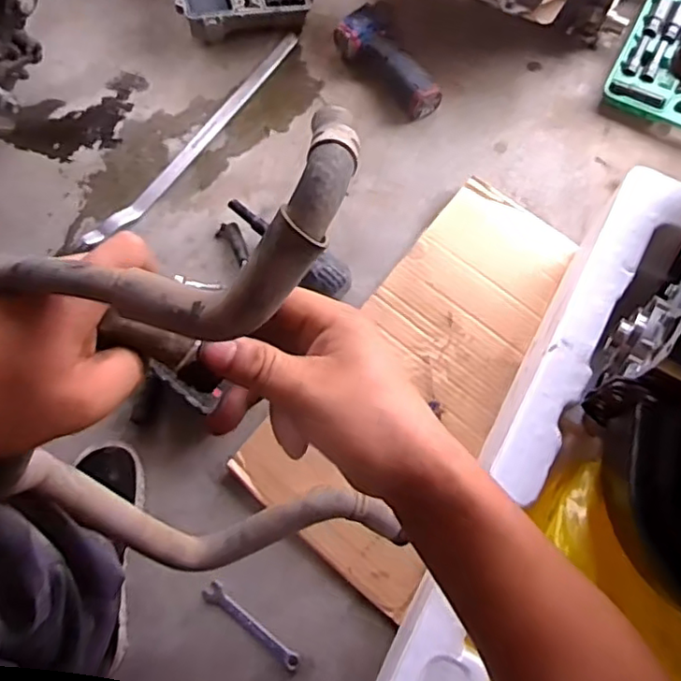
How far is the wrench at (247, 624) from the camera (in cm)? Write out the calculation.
Edges: (207, 587), (297, 669)
True size across the view ≈ 14.3 cm
Size in the image = √((297 − 207)² + (669 − 587)²) = 122 px
Focal length ≈ 610 px
Depth = focal length × true size / size in the image = 610 × 14.3 / 122 = 71.5 cm
